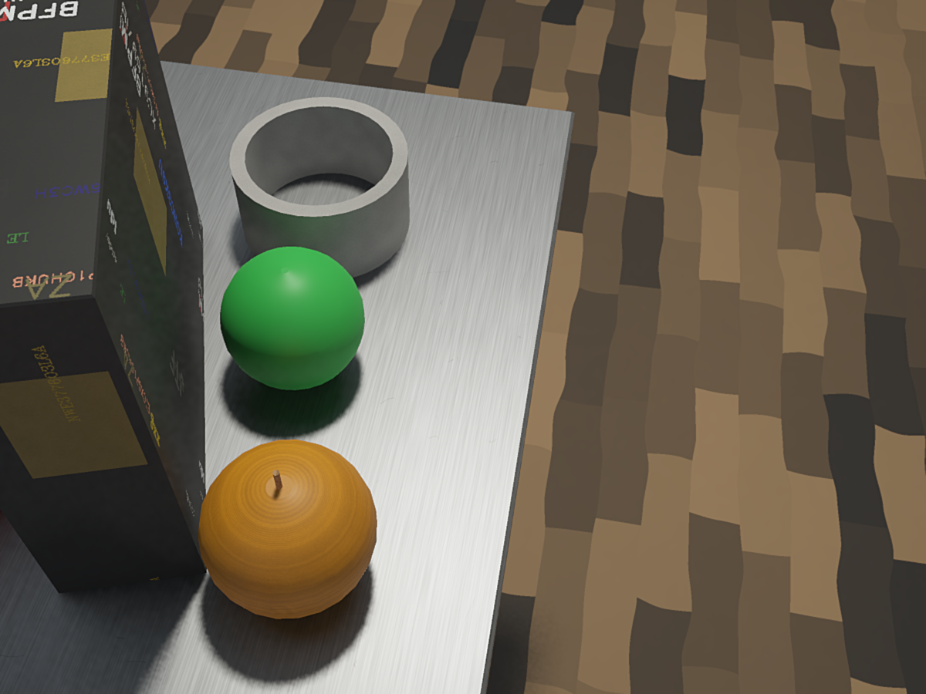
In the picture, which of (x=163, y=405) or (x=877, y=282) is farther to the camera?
(x=877, y=282)

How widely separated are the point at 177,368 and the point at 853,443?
0.986 meters

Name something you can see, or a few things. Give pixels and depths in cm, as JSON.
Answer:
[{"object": "ball", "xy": [292, 318], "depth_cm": 44.1}]

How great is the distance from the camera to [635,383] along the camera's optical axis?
1.252 metres

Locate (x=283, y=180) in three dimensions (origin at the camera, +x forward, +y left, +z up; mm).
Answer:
(573, 101, 94)

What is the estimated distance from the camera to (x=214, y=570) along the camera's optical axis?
386 millimetres

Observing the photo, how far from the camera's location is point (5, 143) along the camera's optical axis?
32.6cm

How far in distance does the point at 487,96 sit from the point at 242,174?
1.129 metres

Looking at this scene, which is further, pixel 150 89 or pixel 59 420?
pixel 150 89

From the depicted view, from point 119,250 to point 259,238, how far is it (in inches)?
7.67

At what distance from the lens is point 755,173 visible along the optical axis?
1492mm

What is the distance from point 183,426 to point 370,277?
0.155 m

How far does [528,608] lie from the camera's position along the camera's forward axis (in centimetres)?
106.9

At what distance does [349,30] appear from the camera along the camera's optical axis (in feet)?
5.530

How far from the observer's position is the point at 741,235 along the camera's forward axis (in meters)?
1.413

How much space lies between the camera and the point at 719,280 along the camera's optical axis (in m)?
1.361

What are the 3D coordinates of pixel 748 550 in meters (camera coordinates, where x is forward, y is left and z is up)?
(1.116, -0.315, -0.224)

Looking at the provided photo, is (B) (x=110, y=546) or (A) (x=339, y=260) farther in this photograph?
(A) (x=339, y=260)
